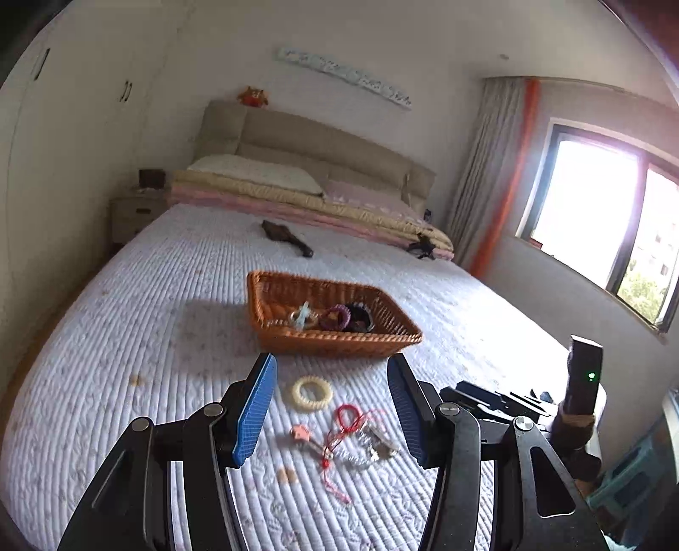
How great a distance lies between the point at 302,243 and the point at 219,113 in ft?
4.242

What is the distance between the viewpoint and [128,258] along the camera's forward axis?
45.3 centimetres

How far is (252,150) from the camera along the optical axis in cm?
150.1

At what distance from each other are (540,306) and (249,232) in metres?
1.963

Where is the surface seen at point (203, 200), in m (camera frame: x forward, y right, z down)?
(1.035, -0.593, -0.408)

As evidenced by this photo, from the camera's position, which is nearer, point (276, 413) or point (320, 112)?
point (276, 413)

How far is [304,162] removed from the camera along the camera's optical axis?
64.95 inches

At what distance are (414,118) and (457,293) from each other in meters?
1.716

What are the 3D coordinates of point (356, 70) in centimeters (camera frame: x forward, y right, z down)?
(147.6, 16.9, -169.1)

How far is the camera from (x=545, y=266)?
1.489 metres

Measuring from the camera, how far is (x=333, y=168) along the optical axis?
1.741 m

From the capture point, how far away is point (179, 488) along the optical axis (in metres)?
0.154

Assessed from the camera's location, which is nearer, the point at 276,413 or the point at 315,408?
the point at 276,413

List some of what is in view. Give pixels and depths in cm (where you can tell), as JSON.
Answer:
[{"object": "wicker basket", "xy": [339, 337], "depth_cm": 35.8}, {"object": "window", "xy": [602, 229]}, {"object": "dark brush", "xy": [286, 237], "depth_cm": 89.9}, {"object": "red cord bracelet", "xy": [347, 417]}, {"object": "pink star clip", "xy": [300, 433], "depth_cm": 25.2}, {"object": "cream coil ring", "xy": [312, 393]}]

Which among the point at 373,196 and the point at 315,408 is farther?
the point at 373,196

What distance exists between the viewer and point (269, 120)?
4.803 ft

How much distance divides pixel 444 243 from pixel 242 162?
1.324 m

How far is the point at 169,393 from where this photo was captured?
24.4 cm
